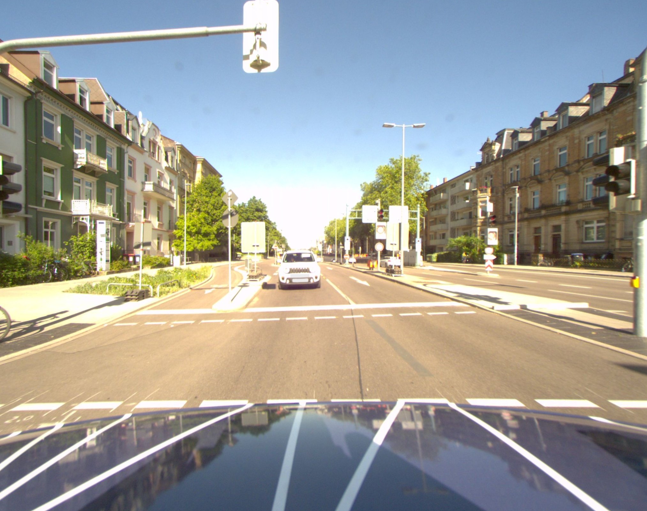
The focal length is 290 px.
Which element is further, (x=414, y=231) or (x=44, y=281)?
(x=414, y=231)

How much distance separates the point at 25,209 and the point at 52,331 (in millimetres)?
16763

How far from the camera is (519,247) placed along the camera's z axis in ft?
125

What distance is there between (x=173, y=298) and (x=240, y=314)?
4051mm

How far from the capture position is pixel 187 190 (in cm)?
4180

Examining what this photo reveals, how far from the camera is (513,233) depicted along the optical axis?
41.2m

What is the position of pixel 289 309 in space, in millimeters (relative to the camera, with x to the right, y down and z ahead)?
(-1091, 1633, 8736)

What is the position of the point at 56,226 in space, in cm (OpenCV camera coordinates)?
(-1881, -202, 1904)

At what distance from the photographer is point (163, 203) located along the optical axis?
1357 inches

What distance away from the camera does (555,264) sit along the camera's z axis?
29.0 m

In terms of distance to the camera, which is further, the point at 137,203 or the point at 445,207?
the point at 445,207

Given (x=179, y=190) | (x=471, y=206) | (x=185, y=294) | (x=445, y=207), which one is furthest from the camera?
(x=445, y=207)

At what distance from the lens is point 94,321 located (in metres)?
7.03

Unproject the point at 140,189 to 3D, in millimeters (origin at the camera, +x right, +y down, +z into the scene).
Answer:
(-19566, -7052, 29547)

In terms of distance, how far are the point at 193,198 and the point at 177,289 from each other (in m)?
30.5

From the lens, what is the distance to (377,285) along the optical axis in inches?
553

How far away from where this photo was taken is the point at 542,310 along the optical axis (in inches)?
293

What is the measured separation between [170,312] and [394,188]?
5088 centimetres

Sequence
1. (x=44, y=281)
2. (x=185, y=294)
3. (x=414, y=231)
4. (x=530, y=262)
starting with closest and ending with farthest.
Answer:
(x=185, y=294), (x=44, y=281), (x=530, y=262), (x=414, y=231)

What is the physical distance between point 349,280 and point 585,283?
42.5ft

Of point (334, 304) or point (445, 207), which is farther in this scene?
point (445, 207)

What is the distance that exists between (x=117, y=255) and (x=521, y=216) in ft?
141

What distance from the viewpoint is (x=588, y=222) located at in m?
30.0
